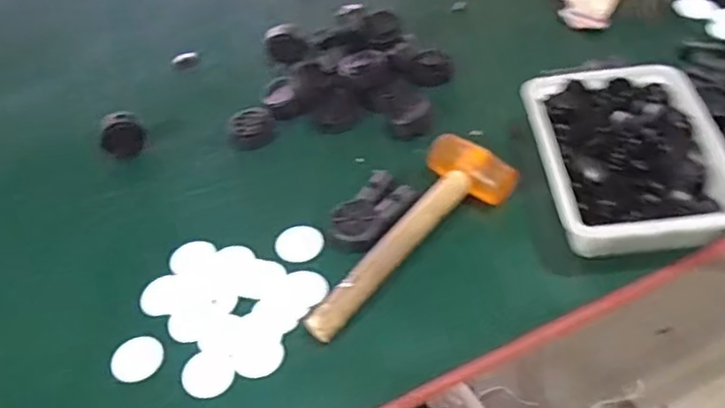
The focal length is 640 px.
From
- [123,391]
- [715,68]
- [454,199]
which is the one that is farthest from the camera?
[715,68]

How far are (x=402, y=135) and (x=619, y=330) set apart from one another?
100.6 centimetres

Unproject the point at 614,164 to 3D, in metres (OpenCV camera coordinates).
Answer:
(0.270, -0.042, 0.683)

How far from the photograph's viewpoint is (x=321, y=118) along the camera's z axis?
82.4cm

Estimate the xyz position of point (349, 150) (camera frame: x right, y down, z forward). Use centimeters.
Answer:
(-1.6, -6.6, 79.1)

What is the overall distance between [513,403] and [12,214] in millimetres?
1045

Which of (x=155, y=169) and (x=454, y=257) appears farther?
(x=155, y=169)

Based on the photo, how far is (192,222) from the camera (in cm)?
74.8

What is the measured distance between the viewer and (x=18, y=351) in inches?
25.63

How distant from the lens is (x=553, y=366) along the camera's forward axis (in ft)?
5.05

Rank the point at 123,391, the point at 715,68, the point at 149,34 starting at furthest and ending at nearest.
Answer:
the point at 149,34
the point at 715,68
the point at 123,391

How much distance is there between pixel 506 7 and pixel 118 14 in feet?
2.02

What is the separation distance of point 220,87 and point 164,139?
119 mm

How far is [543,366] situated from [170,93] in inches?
43.25

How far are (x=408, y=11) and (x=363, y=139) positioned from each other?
289mm

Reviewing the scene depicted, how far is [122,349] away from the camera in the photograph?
65.0cm

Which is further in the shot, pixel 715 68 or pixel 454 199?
pixel 715 68

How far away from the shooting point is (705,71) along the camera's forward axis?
78.3 centimetres

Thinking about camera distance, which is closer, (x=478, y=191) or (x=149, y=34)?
(x=478, y=191)

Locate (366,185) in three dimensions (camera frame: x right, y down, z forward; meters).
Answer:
(0.005, -0.021, 0.722)

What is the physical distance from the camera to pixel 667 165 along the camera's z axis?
0.66 meters

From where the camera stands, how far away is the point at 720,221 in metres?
0.61

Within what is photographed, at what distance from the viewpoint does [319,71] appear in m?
0.84
